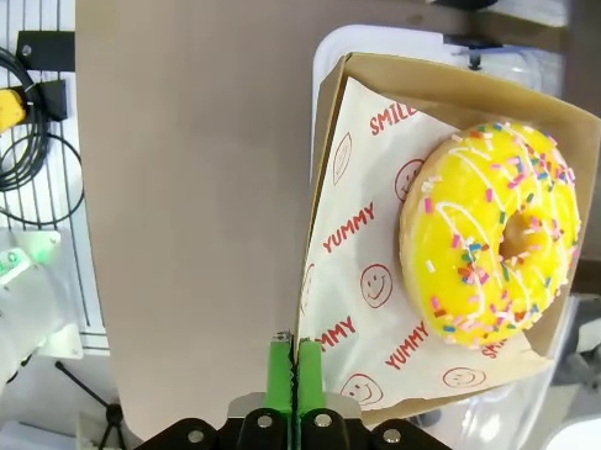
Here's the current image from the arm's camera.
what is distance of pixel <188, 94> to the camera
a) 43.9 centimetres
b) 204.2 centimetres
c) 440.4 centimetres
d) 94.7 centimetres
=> a) 43.9 centimetres
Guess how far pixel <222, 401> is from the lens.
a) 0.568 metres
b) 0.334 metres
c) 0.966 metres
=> a) 0.568 metres
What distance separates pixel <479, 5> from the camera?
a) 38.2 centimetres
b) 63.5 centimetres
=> a) 38.2 centimetres
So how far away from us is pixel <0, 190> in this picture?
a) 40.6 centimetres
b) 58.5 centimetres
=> b) 58.5 centimetres
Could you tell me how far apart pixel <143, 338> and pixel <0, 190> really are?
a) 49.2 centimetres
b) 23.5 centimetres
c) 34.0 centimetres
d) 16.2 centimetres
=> c) 34.0 centimetres
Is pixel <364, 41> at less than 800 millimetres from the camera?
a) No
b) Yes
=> b) Yes
